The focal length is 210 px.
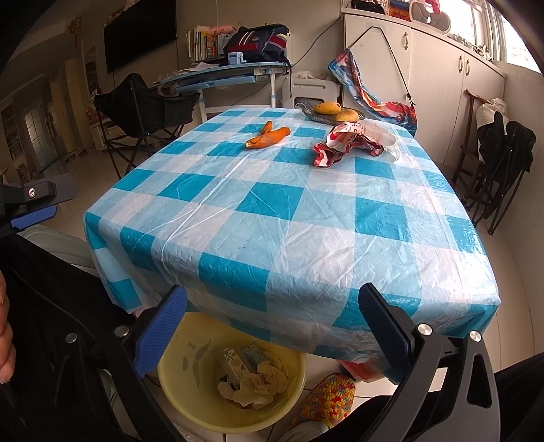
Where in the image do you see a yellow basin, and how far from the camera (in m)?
(190, 380), 0.280 m

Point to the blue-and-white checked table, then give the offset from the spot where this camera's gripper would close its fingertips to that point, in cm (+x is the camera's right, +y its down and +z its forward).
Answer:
(289,217), offset (1.4, -4.6, 5.1)

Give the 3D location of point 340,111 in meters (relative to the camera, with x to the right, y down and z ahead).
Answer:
(0.166, -0.285, 0.432)

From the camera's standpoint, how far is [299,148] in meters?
0.300

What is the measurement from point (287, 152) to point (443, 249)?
0.774ft

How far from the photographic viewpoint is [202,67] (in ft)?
3.326

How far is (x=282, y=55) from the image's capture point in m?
0.882

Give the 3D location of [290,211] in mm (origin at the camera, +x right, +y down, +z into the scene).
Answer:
(16, -15, 187)

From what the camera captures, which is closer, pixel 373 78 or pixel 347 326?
pixel 347 326

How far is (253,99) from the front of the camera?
4.461 feet

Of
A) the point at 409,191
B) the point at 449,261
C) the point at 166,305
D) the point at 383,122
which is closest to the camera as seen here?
the point at 166,305

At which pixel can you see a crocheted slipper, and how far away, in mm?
[328,398], 315 mm

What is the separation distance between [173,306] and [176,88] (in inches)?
57.30

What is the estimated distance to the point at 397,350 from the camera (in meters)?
0.061

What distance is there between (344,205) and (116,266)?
305 mm

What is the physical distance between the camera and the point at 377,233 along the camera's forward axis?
0.161 meters

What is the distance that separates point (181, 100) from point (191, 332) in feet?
3.664

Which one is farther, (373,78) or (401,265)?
(373,78)

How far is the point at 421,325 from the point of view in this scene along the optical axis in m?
0.063

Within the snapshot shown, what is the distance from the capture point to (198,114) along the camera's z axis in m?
1.412
